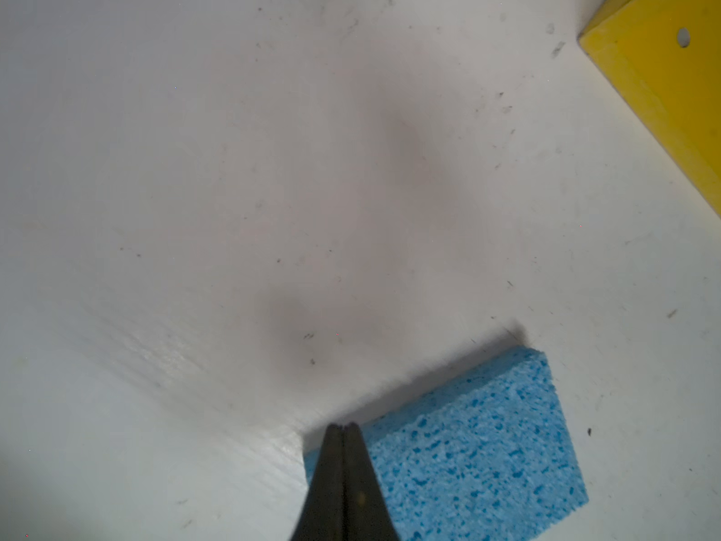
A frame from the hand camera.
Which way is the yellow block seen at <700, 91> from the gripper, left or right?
right
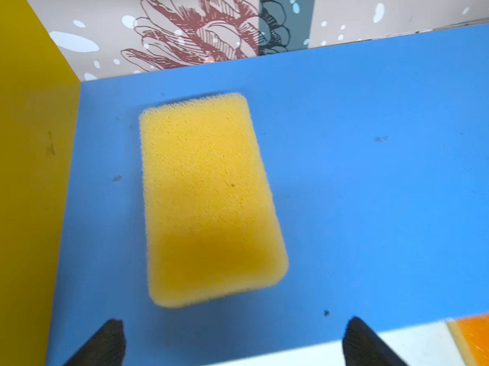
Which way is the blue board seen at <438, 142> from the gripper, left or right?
right
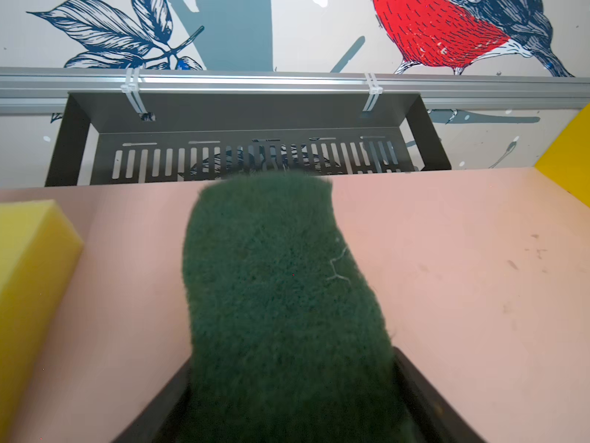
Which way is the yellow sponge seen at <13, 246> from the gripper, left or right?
left
